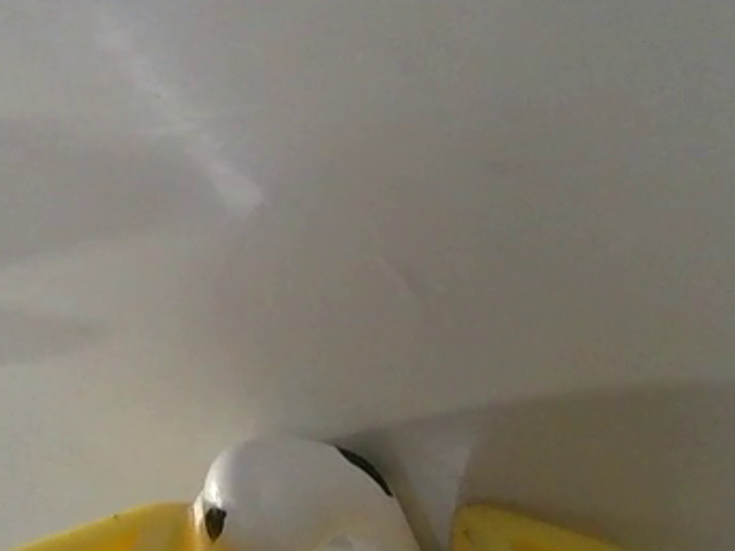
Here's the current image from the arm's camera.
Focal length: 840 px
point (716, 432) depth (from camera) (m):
0.08
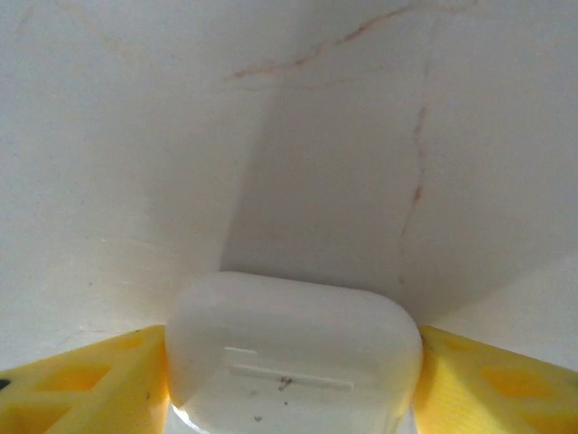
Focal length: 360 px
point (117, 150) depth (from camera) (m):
0.08
